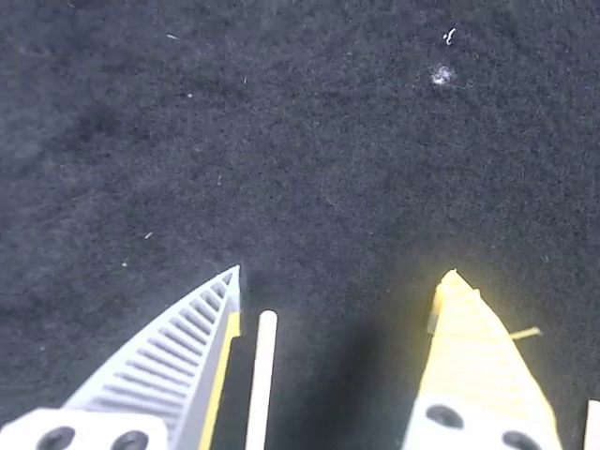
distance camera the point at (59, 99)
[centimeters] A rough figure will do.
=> 13 centimeters
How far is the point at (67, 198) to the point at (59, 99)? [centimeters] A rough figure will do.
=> 3 centimeters
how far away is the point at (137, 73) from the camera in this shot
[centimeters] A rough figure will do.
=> 14 centimeters
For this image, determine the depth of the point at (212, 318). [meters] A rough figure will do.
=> 0.11 meters
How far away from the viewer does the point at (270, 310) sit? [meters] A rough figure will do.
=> 0.15 meters
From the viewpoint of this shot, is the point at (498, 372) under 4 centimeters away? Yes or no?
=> no
